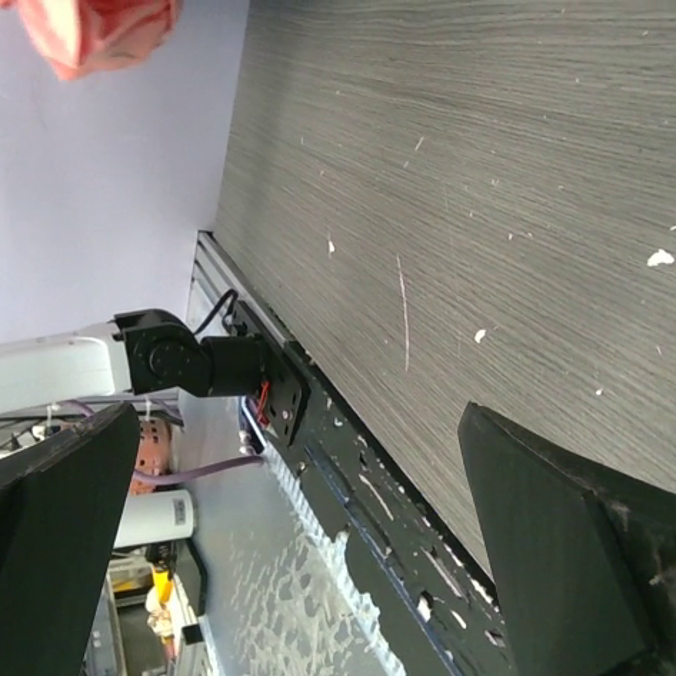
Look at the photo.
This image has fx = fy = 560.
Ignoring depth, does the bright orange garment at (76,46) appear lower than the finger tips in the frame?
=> No.
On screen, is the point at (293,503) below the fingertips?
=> Yes.
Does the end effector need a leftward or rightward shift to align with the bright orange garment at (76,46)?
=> From what I can see, left.
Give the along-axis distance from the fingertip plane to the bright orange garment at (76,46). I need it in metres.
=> Around 0.375m forward.
